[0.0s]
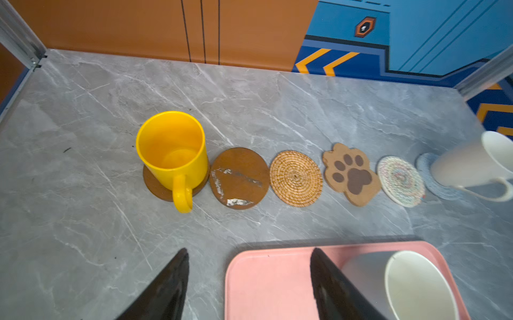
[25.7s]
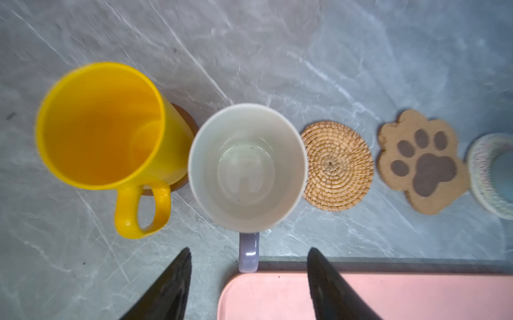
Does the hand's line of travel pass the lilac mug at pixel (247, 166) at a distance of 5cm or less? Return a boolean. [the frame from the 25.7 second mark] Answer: true
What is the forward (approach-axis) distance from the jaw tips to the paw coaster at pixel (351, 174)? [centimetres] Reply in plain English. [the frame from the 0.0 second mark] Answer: 24.7cm forward.
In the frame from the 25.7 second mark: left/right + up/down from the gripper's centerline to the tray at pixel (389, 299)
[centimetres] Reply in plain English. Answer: 16.3cm to the right and 14.4cm down should do it.
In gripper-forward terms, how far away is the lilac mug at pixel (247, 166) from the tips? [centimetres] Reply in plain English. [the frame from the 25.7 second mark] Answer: That'd be 13.3cm.
